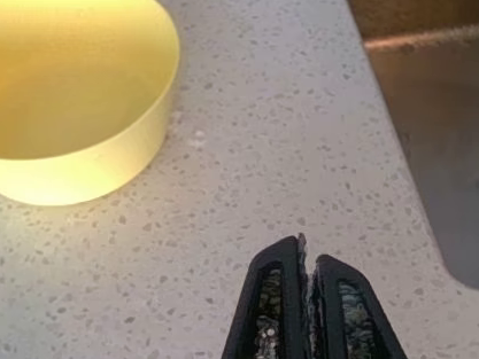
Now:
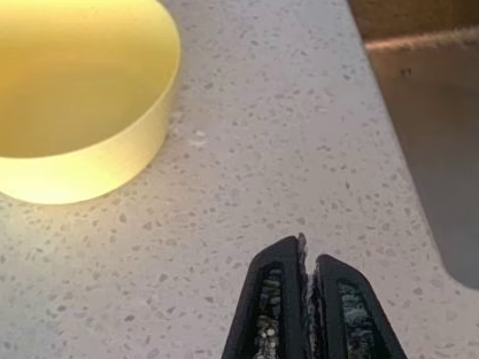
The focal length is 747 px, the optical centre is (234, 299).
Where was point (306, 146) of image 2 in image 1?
[306, 146]
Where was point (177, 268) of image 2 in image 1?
[177, 270]
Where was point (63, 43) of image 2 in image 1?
[62, 43]
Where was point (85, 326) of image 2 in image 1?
[85, 328]
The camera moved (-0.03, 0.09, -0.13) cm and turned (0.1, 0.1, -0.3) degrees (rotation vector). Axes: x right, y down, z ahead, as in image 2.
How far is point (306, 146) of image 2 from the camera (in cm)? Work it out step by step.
In image 1: (306, 146)
Lens distortion: small
Corrected for the turn = (306, 146) rotated by (-0.1, -0.1, 0.3) degrees = (305, 148)
Parallax in y = 148 - 146 = 2 px, too small to triangulate
Depth by eye ≈ 36.8 cm
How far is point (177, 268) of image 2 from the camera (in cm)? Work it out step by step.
In image 1: (177, 270)
Lens distortion: small
Corrected for the turn = (177, 270) rotated by (-0.1, -0.1, 0.3) degrees = (176, 271)
Parallax in y = 271 - 268 = 3 px, too small to triangulate
Depth by eye ≈ 33.3 cm
